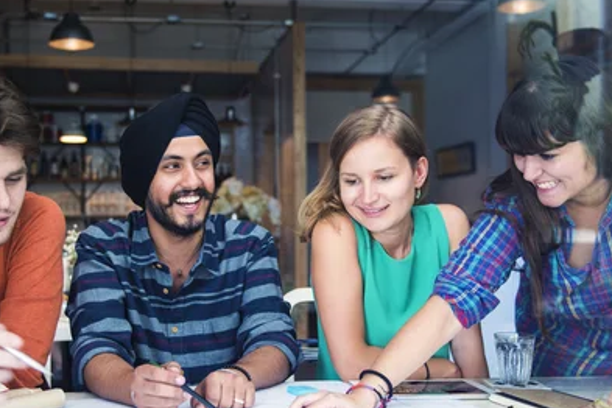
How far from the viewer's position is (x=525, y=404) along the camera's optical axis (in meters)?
1.27

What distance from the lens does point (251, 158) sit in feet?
24.7

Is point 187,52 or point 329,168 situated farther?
point 187,52

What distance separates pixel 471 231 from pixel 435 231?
11.4 inches

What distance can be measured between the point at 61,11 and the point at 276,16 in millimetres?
1860

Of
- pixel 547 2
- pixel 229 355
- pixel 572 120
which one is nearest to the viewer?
pixel 572 120

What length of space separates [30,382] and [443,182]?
490 cm

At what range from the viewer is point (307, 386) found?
1.45 m

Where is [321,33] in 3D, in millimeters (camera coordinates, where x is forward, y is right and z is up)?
(6927, 135, 1515)

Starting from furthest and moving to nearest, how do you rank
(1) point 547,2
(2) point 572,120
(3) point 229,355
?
(1) point 547,2 > (3) point 229,355 > (2) point 572,120

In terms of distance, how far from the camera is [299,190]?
229 inches

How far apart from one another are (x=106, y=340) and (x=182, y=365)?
213 millimetres

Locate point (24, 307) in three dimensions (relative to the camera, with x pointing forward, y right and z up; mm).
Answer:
(1349, -505, -186)

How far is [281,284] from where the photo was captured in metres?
1.79

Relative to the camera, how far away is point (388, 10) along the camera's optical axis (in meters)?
6.79

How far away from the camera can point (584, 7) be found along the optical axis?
359cm

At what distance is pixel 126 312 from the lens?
1.65 meters

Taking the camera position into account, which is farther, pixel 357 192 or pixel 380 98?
pixel 380 98

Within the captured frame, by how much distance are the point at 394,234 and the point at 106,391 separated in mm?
791

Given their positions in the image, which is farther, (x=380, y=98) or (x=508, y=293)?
(x=380, y=98)

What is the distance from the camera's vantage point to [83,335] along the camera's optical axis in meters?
1.54

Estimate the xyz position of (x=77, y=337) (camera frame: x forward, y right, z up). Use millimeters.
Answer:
(1552, -471, -274)
